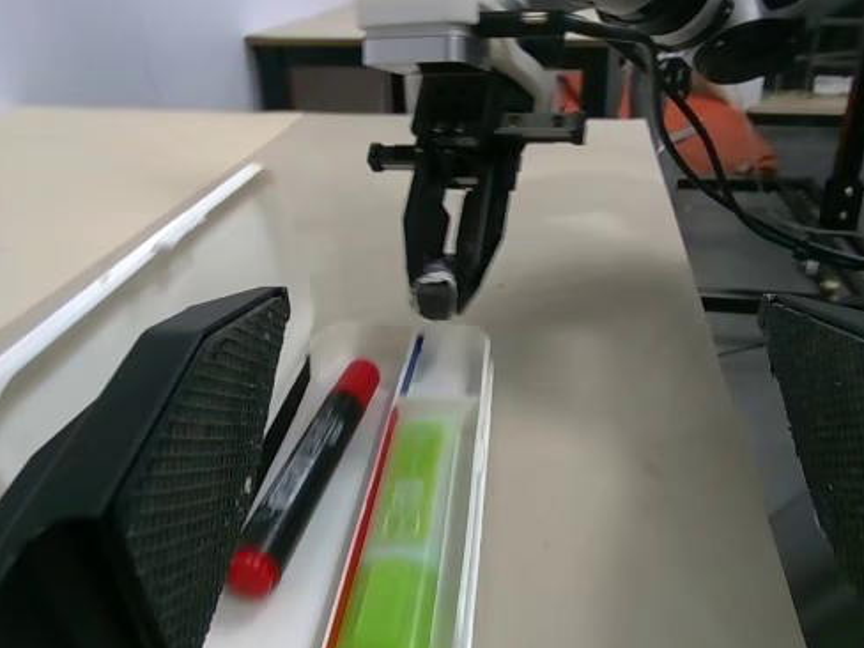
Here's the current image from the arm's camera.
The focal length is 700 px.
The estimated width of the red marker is 0.018 metres.
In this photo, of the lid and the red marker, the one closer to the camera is the lid.
